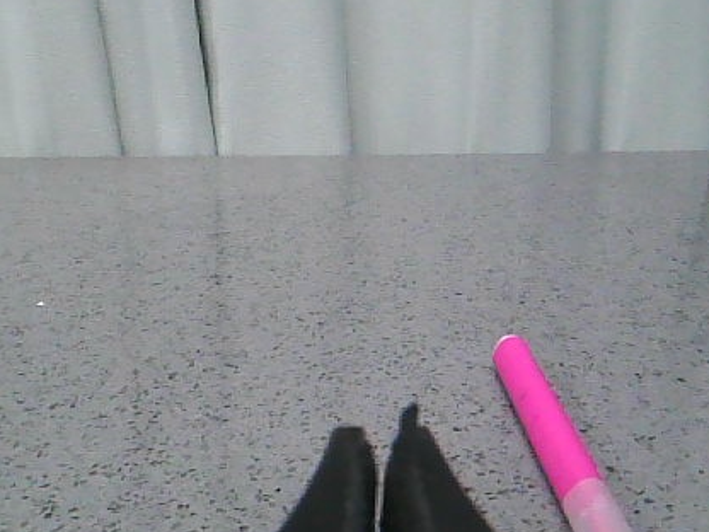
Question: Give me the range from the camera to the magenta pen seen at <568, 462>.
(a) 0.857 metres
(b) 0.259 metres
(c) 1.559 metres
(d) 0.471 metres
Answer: b

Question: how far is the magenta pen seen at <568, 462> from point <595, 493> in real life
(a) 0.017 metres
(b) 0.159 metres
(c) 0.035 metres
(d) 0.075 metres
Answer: a

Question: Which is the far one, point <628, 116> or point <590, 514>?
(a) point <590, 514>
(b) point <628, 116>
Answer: b

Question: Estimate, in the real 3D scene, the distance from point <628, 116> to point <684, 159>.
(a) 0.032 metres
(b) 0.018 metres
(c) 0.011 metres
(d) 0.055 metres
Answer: d

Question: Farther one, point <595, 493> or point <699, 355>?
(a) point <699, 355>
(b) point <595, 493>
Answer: a

